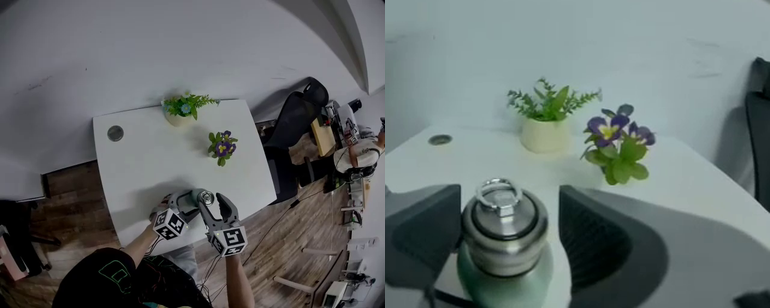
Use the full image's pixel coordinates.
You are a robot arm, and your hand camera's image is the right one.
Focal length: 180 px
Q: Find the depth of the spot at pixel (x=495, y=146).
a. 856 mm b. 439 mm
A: b. 439 mm
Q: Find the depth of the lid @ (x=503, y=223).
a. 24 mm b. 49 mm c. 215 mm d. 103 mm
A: d. 103 mm
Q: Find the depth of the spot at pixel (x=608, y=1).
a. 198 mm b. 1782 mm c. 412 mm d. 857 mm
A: c. 412 mm
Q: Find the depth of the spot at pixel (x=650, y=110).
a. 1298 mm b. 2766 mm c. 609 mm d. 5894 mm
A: c. 609 mm
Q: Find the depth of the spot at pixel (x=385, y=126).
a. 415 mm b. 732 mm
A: a. 415 mm
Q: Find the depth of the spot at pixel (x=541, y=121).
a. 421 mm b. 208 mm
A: a. 421 mm
